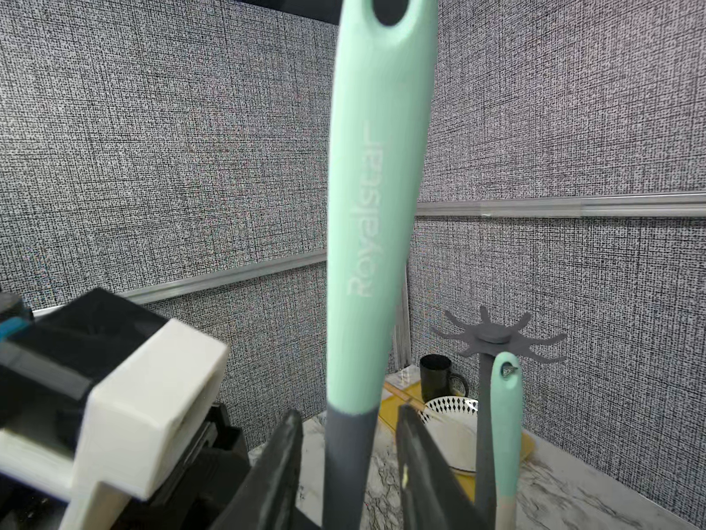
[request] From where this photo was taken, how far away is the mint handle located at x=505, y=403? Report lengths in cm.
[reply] 21.6 cm
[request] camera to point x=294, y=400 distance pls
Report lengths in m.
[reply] 0.839 m
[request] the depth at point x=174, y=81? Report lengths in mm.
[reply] 616 mm
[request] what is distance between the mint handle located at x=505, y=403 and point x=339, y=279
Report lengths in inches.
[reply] 8.1 in
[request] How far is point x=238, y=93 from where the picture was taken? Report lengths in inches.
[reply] 27.0 in
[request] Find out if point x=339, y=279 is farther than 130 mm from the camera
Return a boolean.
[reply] false
